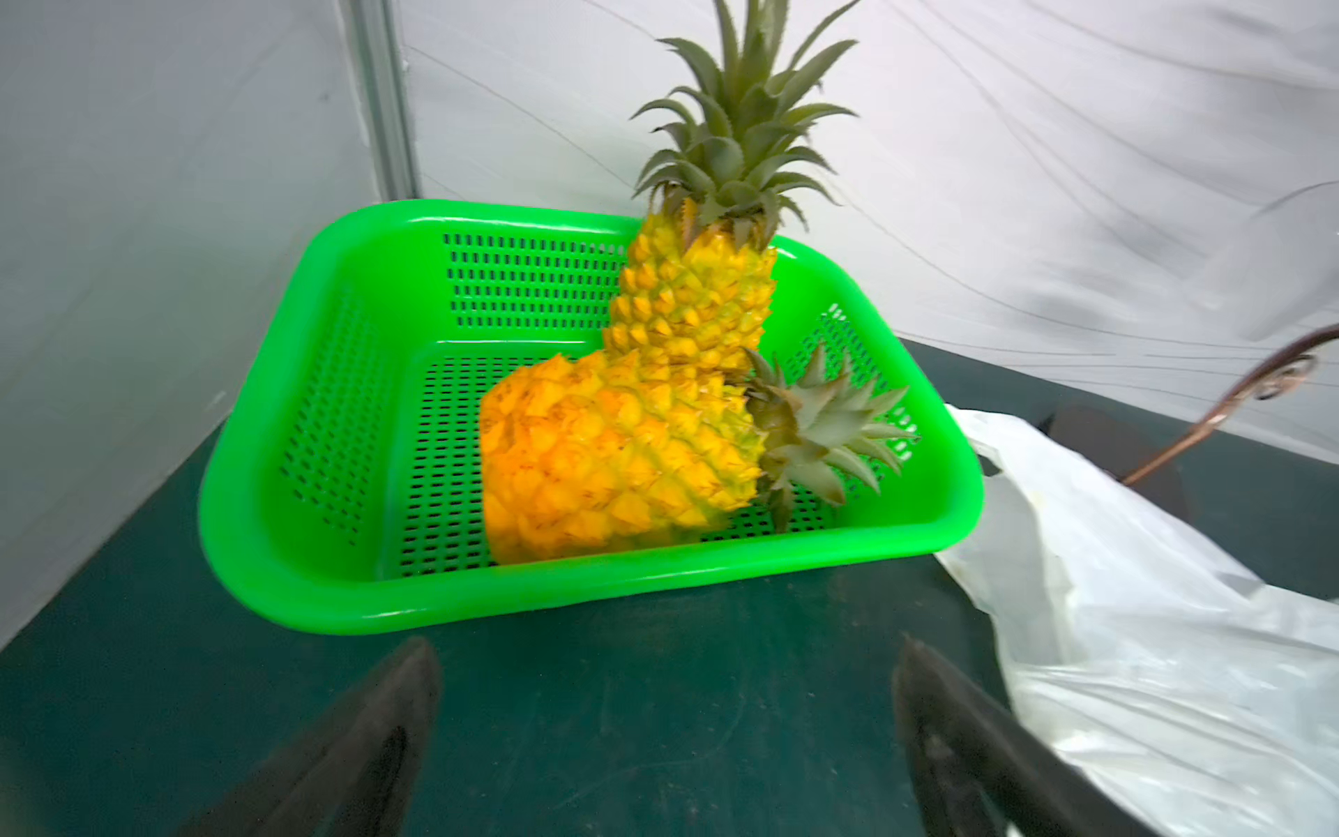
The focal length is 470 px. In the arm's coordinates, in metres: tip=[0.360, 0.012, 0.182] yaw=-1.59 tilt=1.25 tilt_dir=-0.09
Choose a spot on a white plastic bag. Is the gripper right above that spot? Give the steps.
White plastic bag: at (1169, 667)
Spot straight below the gripper: (581, 792)
Gap right in the image ≈ 0.279 m
Gap up in the image ≈ 0.045 m
Image right, in the arm's axes = (cos(yaw), sin(yaw)) = (cos(-1.59), sin(-1.59)) = (-0.019, -1.000)
Image up, in the arm's axes = (-sin(yaw), cos(yaw)) = (1.000, -0.019)
Move = gap right × image right + gap up × image up = 0.279 × (-0.019, -1.000) + 0.045 × (1.000, -0.019) = (0.040, -0.280) m
Goal = tip + move = (0.360, 0.012) + (0.040, -0.280) = (0.400, -0.268) m
Length of the move = √(0.040² + (-0.280)²) = 0.283 m
Lined up (within 0.02 m)? 0.283 ≥ 0.02, so no
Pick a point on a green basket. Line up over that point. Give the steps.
Green basket: at (434, 294)
Spot straight below the gripper: (581, 792)
Gap right in the image ≈ -0.142 m
Gap up in the image ≈ 0.260 m
Image right, in the arm's axes = (cos(yaw), sin(yaw)) = (cos(-1.59), sin(-1.59)) = (-0.019, -1.000)
Image up, in the arm's axes = (-sin(yaw), cos(yaw)) = (1.000, -0.019)
Move = gap right × image right + gap up × image up = -0.142 × (-0.019, -1.000) + 0.260 × (1.000, -0.019) = (0.263, 0.137) m
Goal = tip + move = (0.360, 0.012) + (0.263, 0.137) = (0.623, 0.149) m
Length of the move = √(0.263² + 0.137²) = 0.297 m
Lined up to begin with (within 0.02 m)? 0.297 ≥ 0.02, so no
